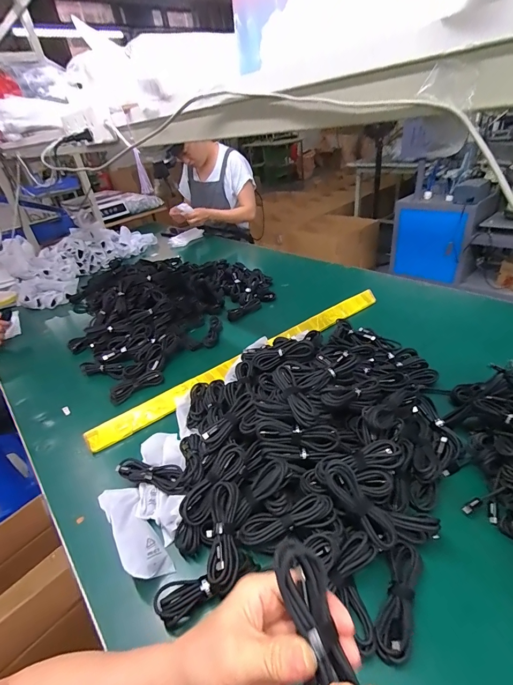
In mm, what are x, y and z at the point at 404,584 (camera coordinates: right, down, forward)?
(158, 259, 357)

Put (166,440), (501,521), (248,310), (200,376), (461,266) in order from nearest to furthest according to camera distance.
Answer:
(501,521), (166,440), (200,376), (248,310), (461,266)

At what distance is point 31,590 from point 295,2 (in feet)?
3.54

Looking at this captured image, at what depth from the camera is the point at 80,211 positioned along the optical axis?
175.0 centimetres

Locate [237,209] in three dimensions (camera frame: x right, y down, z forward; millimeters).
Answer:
(-93, -648, 1625)

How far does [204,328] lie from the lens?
911 mm

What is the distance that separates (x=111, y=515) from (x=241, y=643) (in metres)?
0.31

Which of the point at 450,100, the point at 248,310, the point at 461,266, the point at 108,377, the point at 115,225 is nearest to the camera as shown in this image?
the point at 450,100

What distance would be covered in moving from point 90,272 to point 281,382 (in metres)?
1.21

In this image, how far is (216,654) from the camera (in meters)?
0.21

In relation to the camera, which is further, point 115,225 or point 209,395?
point 115,225

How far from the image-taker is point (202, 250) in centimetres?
162.5

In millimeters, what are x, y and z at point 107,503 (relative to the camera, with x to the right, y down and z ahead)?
(-212, 229, 473)

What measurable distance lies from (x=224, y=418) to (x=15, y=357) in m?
0.78

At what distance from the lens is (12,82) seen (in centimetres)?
116.8

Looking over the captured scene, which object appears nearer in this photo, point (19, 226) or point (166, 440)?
point (166, 440)

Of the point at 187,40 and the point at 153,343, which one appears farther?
the point at 153,343

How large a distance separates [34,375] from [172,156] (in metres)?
1.09

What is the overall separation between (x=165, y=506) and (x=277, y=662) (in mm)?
296

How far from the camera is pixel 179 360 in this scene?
806mm

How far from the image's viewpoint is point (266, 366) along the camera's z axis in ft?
1.99

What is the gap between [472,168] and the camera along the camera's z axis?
6.946 ft

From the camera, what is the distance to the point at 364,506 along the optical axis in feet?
1.27
